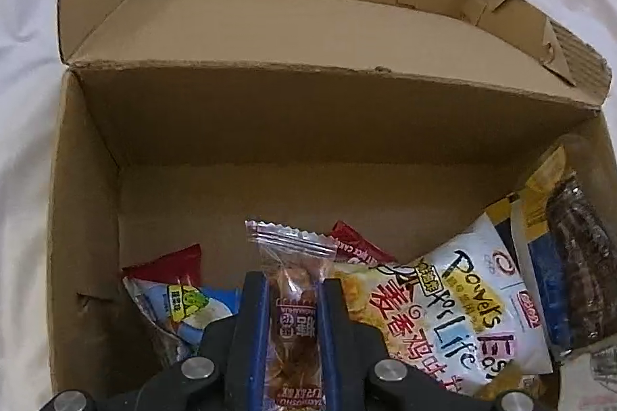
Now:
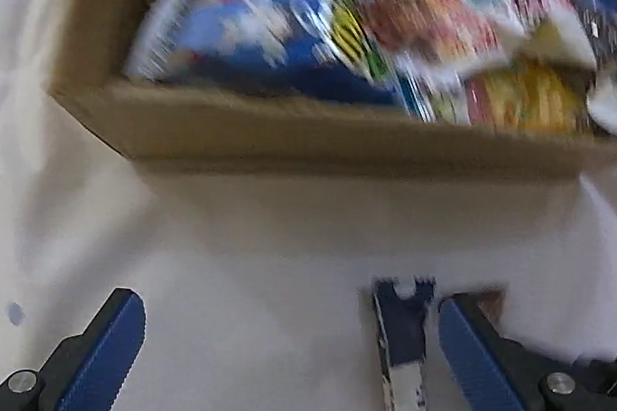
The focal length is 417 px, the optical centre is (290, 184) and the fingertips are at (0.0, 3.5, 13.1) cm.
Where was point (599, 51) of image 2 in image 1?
[565, 345]
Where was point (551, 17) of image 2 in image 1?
[515, 358]
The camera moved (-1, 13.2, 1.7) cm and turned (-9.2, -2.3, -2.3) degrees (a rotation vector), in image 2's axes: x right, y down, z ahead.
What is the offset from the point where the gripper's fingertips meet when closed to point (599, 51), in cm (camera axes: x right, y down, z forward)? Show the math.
Same point in image 1: (565, 345)
Lens distortion: too large to triangulate
Depth ≈ 16.5 cm
Right of the camera ≈ 16.1 cm
Down from the camera ≈ -6.9 cm
From the fingertips = (right, down, depth) − fingertips = (16.1, -6.9, 16.5) − (0.0, 3.5, 13.1) = (16.1, -10.4, 3.4) cm
Between the fingers? no
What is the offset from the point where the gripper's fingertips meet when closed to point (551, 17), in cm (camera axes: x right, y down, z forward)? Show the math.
Same point in image 1: (515, 358)
Lens distortion: too large to triangulate
Depth ≈ 14.9 cm
Right of the camera ≈ 11.7 cm
Down from the camera ≈ -7.4 cm
From the fingertips = (right, down, depth) − fingertips = (11.7, -7.4, 14.9) − (0.0, 3.5, 13.1) = (11.7, -10.9, 1.8) cm
Between the fingers? no
